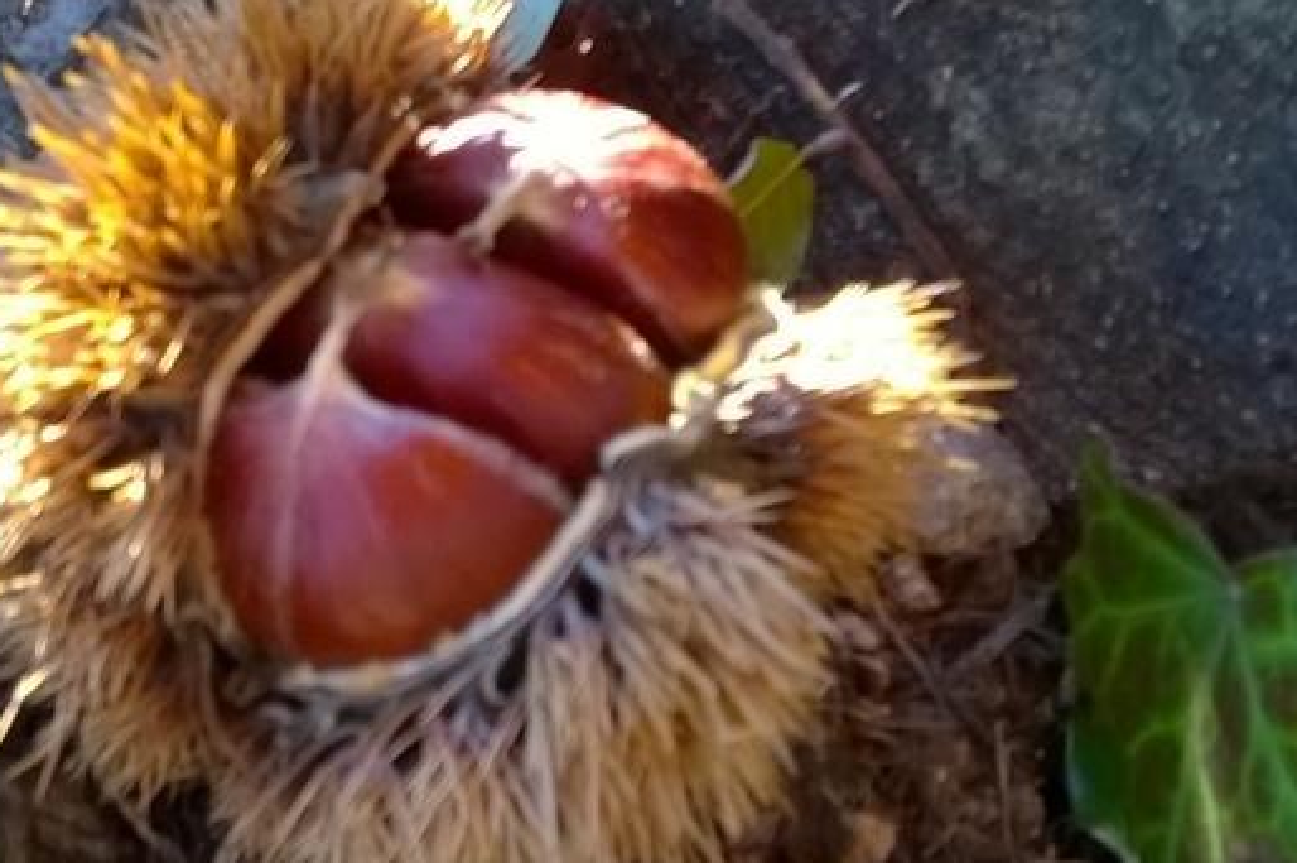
the spiny husk seen at (124, 543)–the brown chestnut seen at (589, 210) distance - 0.047 meters
estimated depth of the brown chestnut seen at (589, 210) - 0.278 meters
farther object (the spiny husk seen at (124, 543) | the spot at (1005, 763)) - the spot at (1005, 763)
